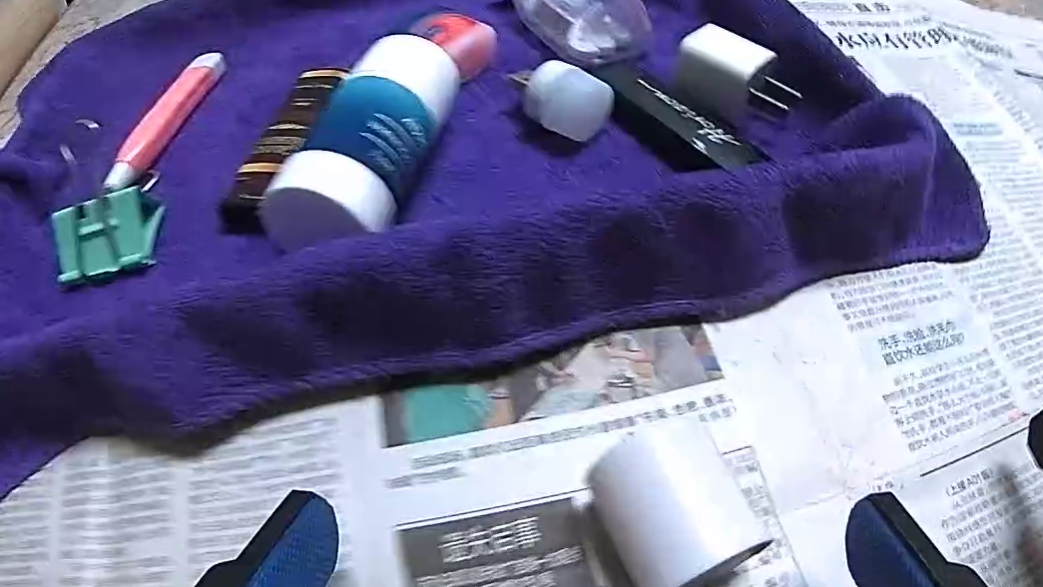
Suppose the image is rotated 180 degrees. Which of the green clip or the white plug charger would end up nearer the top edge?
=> The green clip
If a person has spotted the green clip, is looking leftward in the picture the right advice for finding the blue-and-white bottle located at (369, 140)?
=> No
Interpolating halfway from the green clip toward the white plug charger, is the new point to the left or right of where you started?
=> Right
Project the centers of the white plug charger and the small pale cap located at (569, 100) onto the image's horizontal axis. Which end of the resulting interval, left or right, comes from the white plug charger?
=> Right
